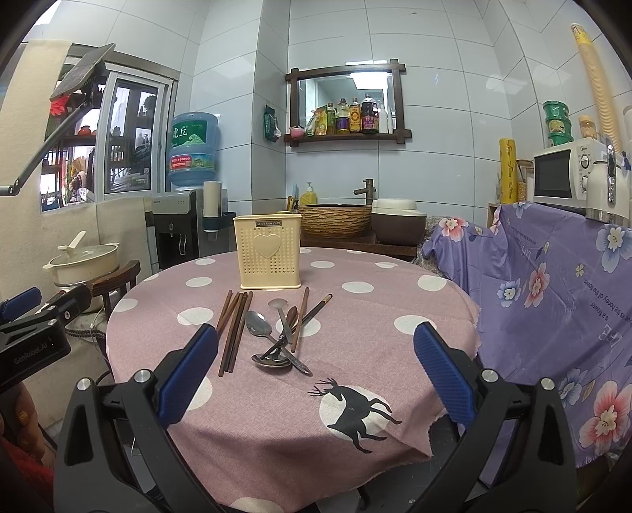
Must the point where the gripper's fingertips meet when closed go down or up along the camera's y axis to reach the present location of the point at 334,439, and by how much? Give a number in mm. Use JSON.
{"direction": "down", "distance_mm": 127}

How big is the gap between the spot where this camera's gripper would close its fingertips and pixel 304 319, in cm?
26.1

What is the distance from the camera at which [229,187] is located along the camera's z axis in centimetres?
121.8

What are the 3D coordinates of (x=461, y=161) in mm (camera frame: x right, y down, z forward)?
(859, -554, 1158)

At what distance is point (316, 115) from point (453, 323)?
53.94 inches

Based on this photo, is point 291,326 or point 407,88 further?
point 407,88

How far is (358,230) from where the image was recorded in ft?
3.621

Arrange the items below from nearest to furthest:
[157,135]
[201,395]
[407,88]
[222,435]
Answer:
[222,435], [201,395], [157,135], [407,88]

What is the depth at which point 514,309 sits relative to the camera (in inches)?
26.81

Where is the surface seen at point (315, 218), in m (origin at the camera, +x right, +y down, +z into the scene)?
(-0.001, -0.166, 1.087)

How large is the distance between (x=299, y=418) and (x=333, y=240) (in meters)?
0.916

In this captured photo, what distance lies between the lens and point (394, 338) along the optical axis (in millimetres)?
327

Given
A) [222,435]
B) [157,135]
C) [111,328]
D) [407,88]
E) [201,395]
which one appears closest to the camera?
[222,435]

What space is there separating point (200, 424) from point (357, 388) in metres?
0.167

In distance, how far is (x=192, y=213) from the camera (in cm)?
100.3

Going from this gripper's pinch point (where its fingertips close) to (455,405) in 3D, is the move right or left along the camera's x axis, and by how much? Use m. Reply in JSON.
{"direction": "right", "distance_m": 0.049}

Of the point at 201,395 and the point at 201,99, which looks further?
the point at 201,99

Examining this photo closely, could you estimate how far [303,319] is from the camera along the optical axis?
0.382m

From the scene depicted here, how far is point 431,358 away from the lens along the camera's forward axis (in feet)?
0.291

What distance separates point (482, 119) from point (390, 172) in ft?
2.365

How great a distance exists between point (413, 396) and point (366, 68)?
161.3 centimetres

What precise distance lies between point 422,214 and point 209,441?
0.967 meters

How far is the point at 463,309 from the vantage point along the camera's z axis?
1.292 ft

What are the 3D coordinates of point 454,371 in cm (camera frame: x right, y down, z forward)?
(5.0, 4.2, 7.0)

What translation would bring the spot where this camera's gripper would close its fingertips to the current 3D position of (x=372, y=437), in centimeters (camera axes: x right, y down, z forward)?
(5.2, 13.1, 4.5)

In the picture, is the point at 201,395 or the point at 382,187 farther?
the point at 382,187

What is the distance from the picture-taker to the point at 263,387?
23.3cm
